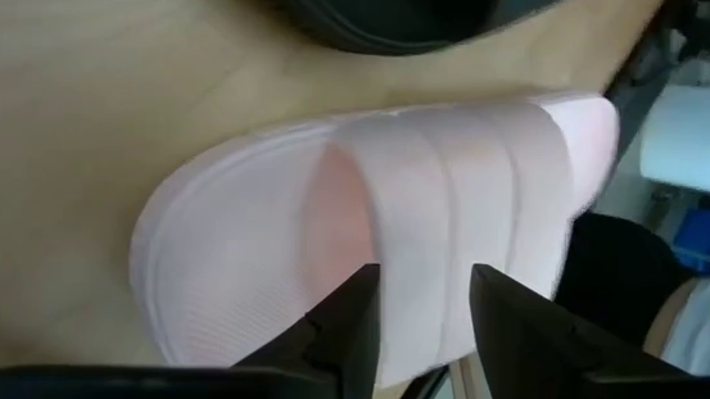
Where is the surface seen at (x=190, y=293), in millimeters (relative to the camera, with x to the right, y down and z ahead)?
(-44, 25, 113)

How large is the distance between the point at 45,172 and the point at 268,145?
0.051m

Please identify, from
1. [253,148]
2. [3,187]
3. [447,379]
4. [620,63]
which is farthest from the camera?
[620,63]

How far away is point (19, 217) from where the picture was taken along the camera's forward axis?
0.312 feet

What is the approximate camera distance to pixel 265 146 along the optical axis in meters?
0.118

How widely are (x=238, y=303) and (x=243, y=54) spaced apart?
0.230 feet

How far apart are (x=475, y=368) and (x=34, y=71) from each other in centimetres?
23.0

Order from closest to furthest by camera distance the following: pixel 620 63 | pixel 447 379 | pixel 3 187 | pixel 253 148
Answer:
pixel 3 187 → pixel 253 148 → pixel 447 379 → pixel 620 63

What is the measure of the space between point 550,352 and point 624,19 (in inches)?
11.79

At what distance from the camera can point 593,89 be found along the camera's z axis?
0.271 m

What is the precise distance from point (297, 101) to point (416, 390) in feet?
0.595

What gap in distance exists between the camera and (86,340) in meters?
0.111

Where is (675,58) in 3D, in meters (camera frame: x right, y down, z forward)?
(0.260, -0.114, 0.323)

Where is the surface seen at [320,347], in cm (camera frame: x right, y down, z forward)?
(-0.5, 2.2, 6.2)

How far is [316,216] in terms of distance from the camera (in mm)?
127

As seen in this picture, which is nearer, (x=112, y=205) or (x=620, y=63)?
(x=112, y=205)

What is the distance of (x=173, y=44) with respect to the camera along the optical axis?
0.344ft

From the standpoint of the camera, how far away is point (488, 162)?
0.447 ft

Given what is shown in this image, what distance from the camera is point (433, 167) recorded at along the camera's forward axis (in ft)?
0.409

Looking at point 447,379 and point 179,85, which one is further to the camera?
point 447,379

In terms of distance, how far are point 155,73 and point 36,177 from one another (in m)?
0.035

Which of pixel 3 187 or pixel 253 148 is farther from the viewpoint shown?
pixel 253 148

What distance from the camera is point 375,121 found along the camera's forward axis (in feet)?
0.442
